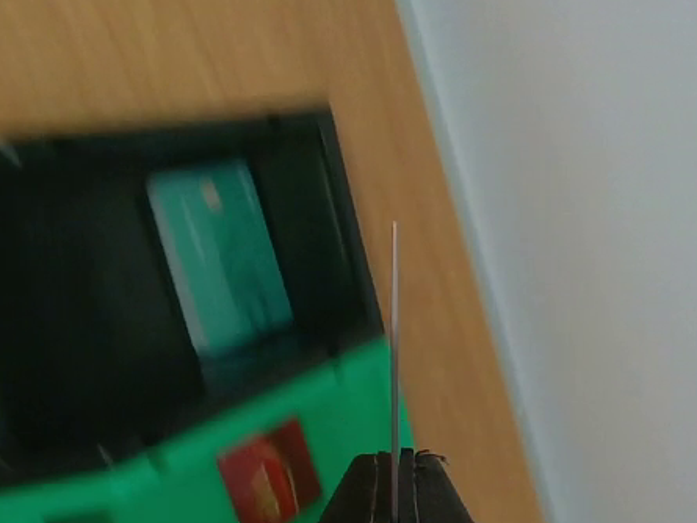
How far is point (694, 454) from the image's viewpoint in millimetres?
426

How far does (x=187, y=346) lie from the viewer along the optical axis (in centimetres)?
32.1

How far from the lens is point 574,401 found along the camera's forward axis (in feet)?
1.60

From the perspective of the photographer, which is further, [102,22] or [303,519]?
[303,519]

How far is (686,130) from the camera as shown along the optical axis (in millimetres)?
358

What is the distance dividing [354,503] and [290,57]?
347 millimetres

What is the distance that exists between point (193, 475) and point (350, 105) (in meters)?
0.24

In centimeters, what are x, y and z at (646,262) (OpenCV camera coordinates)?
(20.2, 0.1, 40.5)

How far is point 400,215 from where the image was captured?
0.43 m

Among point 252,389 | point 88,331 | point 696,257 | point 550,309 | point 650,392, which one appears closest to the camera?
point 252,389

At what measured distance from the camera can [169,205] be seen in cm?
31.5

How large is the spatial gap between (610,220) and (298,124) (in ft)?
0.80

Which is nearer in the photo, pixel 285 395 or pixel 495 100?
pixel 285 395

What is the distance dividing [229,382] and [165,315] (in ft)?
0.19

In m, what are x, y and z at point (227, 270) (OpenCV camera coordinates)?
(-0.063, 0.005, 0.327)

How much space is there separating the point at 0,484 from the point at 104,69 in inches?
7.55

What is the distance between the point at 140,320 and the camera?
0.31m

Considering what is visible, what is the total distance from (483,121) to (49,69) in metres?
0.29

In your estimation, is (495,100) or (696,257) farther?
(495,100)

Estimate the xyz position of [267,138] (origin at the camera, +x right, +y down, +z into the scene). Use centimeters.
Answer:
(-3.6, -5.5, 27.8)

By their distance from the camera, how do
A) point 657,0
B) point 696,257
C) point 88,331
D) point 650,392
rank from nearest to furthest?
1. point 88,331
2. point 657,0
3. point 696,257
4. point 650,392

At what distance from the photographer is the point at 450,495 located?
7.5 centimetres

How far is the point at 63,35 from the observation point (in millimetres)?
297
